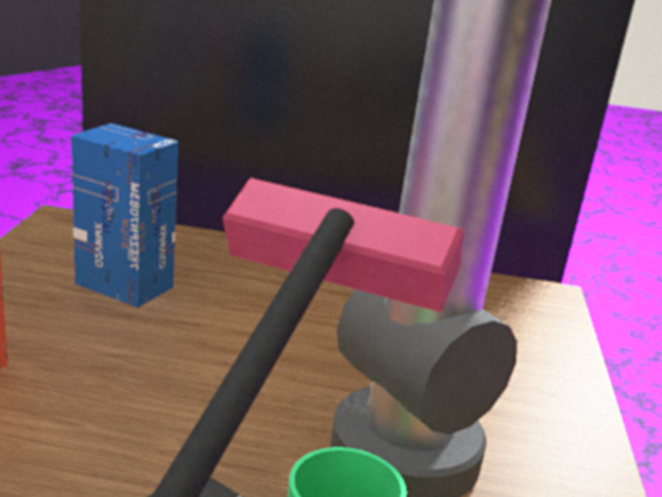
Query: How far does the camera sit from point 358,407, in mm? Format: JSON
Result: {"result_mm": 687}
Query: How far does the camera sit from point 61,238, in mm? Format: JSON
Result: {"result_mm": 1008}
Query: How far does the camera sit from point 108,210, in mm? Format: JSON
Result: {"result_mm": 844}
Query: How far does the camera sit from point 151,447, in mm? Format: JSON
Result: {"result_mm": 663}
Query: How far does the camera sit from point 449,201, in mm? Format: JSON
Result: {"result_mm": 563}
Query: How far does the camera sit from point 123,23, in mm? Format: JSON
Result: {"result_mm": 1156}
